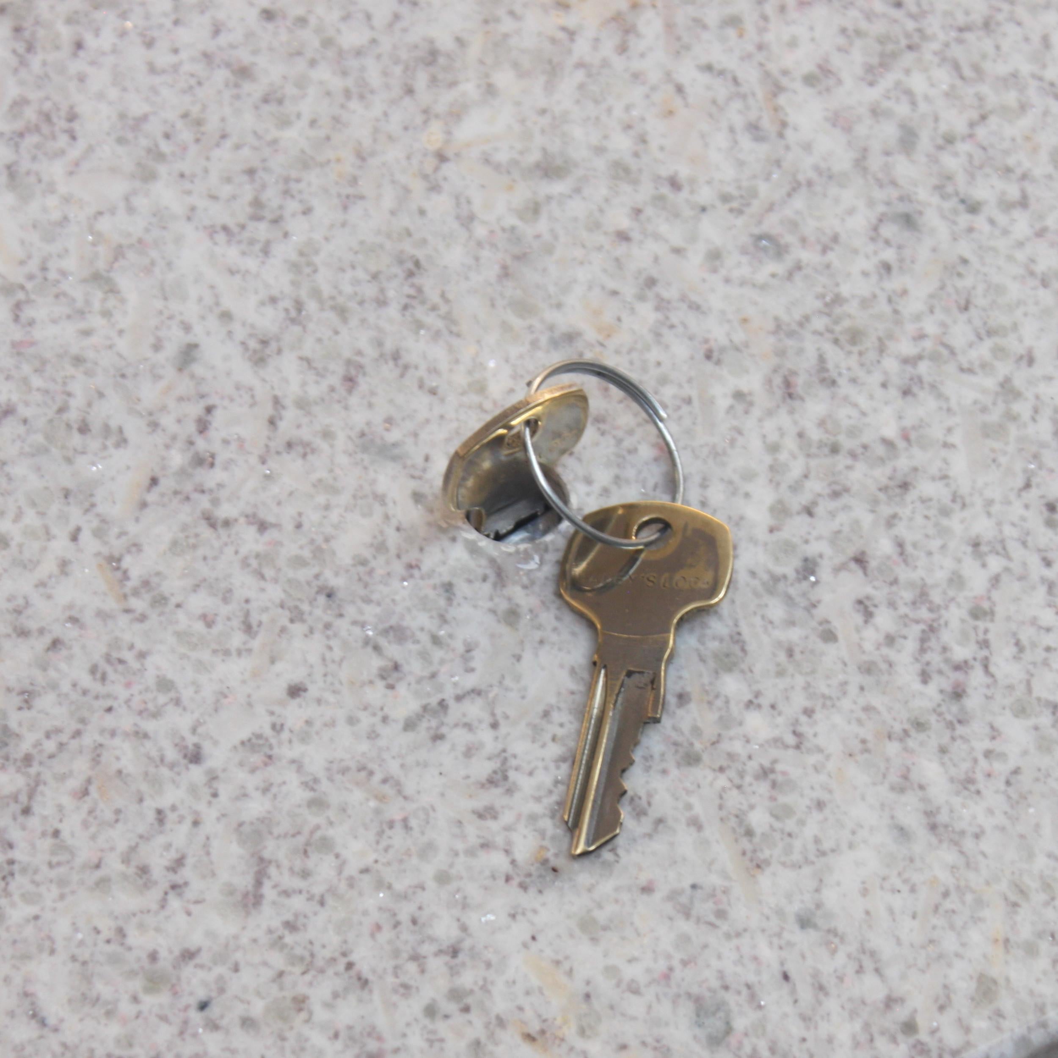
1. How far away from the viewer does the metal key ring at pixel (644, 404) sit? Answer in a sentence.
The camera sees the metal key ring at pixel (644, 404) at a depth of 23.6 centimeters.
2. Work out how far the pair of keys on ring at pixel (596, 571) is from the camera's viewpoint. Answer in a sentence.
In camera coordinates, the pair of keys on ring at pixel (596, 571) has a depth of 23.3 centimeters.
3. Estimate the pair of keys on ring at pixel (596, 571)'s real width, not how big it looks in the image. Answer in a sentence.
To grasp the pair of keys on ring at pixel (596, 571), the gripper must open about 3.5 centimeters.
4. wondering how long the pair of keys on ring at pixel (596, 571) is
Answer in a sentence.
In real life, the pair of keys on ring at pixel (596, 571) is about 6.6 centimeters long.
